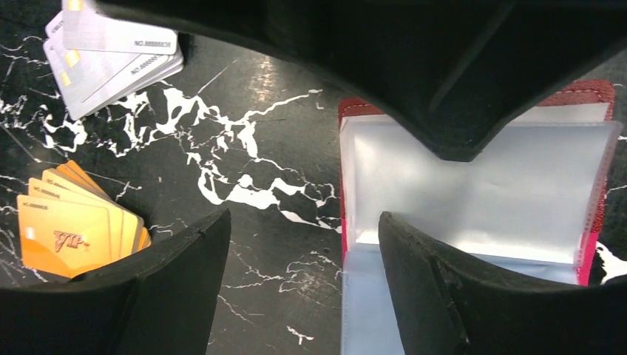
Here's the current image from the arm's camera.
Where along the depth axis is the spot at pixel (353,183), counting from the camera? 155 mm
So which is further, the spot at pixel (261,172) or the spot at pixel (90,187)? the spot at pixel (90,187)
Say how far the spot at pixel (406,341) is from the spot at pixel (87,18). 238 mm
